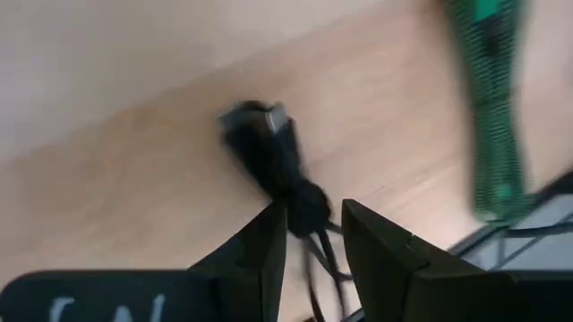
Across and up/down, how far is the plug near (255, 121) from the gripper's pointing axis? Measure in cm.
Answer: To line the gripper up with the plug near (255, 121) in its own frame, it should move 2.2 cm to the left and 3.4 cm up.
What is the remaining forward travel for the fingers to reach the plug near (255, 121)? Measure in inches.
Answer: For the fingertips to be even with the plug near (255, 121), the arm must advance 0.3 in.
